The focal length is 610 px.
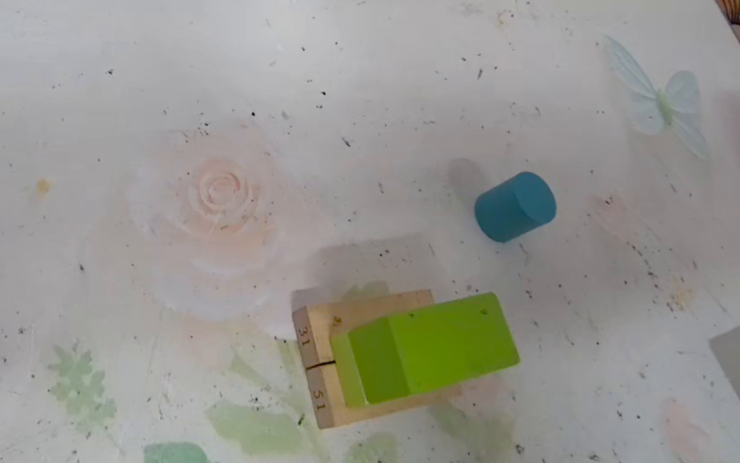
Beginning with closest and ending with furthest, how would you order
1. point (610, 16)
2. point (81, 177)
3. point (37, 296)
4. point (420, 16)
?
point (37, 296) → point (81, 177) → point (420, 16) → point (610, 16)

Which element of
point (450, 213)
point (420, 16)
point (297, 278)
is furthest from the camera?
point (420, 16)

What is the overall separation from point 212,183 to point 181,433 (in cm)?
11.2

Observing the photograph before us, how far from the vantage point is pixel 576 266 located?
16.92 inches

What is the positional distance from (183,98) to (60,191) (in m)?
0.08

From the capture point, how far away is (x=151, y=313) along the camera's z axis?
0.26m

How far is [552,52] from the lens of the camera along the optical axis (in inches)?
19.76

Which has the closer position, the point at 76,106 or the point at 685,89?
the point at 76,106

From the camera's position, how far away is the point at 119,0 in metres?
0.30

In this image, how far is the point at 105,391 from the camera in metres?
0.24

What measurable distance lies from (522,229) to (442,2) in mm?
168

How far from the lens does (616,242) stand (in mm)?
460

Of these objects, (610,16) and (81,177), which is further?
(610,16)

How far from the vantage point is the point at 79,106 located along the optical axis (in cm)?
26.9

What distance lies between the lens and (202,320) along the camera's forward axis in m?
0.27

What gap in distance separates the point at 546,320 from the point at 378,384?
0.16 m

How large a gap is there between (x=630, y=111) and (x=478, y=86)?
15.1cm

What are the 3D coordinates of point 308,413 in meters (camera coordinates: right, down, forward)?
(-0.031, 0.077, 0.289)

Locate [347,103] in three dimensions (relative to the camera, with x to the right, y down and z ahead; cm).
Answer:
(-1.6, -7.1, 36.8)

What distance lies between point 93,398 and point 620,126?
1.391 ft

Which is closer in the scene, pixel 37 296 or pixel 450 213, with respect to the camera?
pixel 37 296

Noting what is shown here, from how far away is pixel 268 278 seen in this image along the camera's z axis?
29.9 cm

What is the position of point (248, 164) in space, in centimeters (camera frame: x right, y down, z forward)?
(-6.4, -3.3, 31.4)
